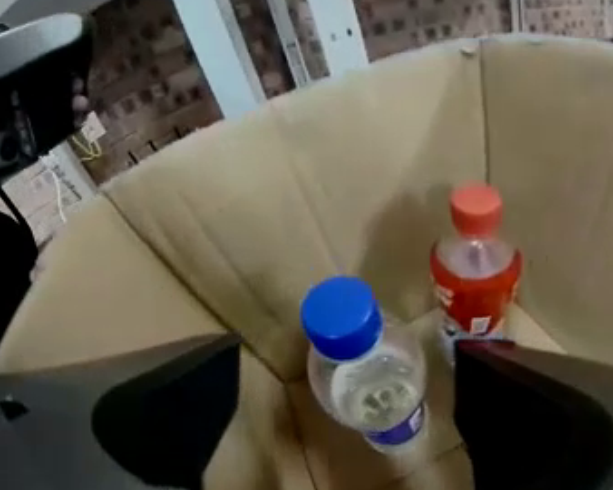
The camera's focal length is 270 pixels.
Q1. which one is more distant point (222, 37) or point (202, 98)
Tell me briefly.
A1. Between point (222, 37) and point (202, 98), the more distant from the lens is point (202, 98).

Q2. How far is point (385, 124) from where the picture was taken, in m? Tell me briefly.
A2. The range from the camera to point (385, 124) is 0.186 meters.

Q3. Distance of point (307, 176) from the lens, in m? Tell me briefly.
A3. From the viewpoint of this photo, point (307, 176) is 0.200 meters away.

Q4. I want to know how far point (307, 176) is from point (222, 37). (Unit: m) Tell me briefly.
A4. Going straight from point (307, 176) to point (222, 37) covers 0.271 meters.

